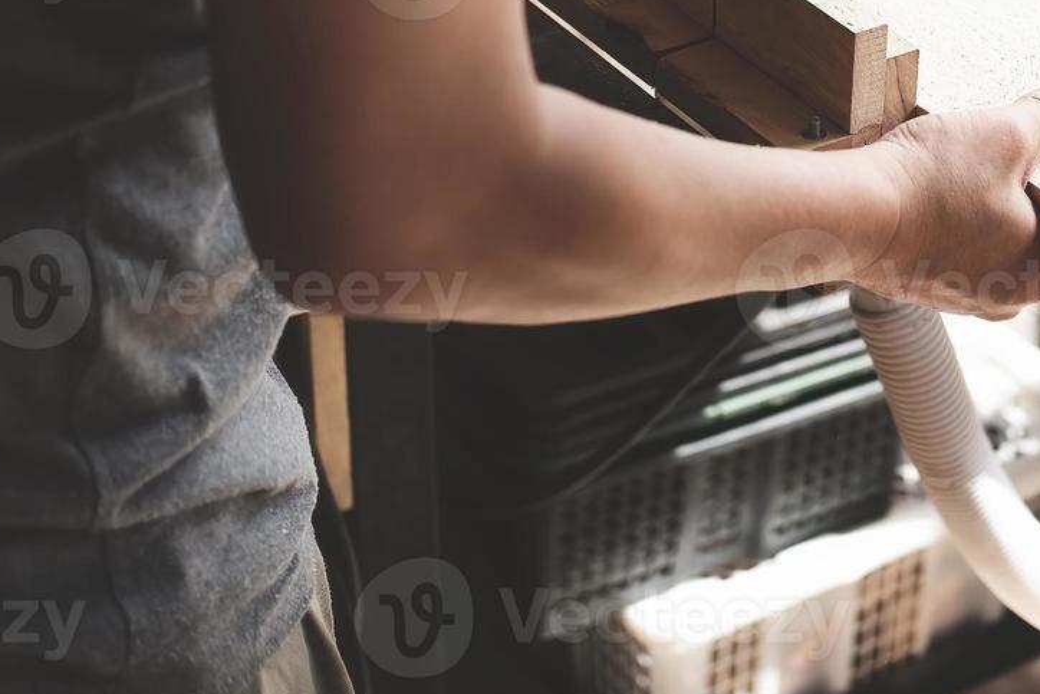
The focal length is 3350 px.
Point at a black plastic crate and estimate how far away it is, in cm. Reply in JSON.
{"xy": [718, 502], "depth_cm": 245.2}
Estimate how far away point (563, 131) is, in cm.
144.0
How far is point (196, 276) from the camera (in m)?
1.521
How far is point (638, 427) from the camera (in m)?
2.349
